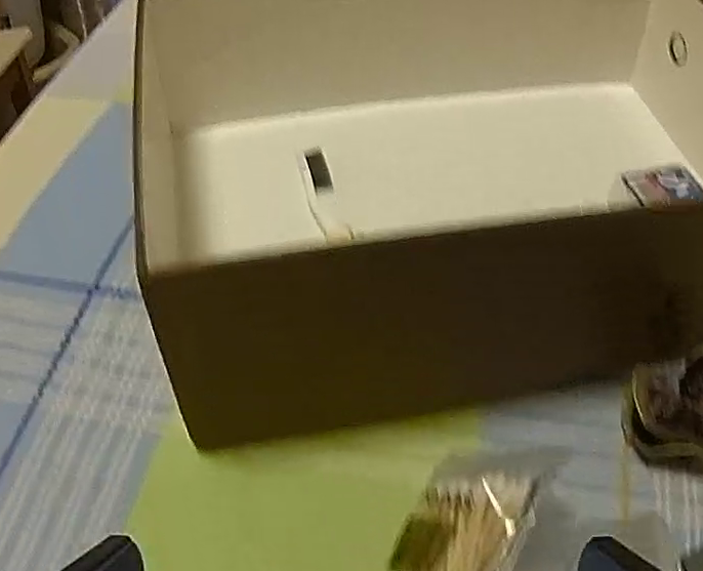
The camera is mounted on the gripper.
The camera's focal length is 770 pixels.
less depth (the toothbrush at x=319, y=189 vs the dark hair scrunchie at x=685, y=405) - The dark hair scrunchie
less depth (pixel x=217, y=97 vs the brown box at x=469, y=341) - The brown box at x=469, y=341
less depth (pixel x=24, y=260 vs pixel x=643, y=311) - Pixel x=643, y=311
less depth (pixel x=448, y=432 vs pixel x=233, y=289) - Pixel x=233, y=289
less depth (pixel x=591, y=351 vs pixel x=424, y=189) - Pixel x=591, y=351
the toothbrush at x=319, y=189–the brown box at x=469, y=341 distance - 176 millimetres
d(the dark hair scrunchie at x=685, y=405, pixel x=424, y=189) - 207 millimetres
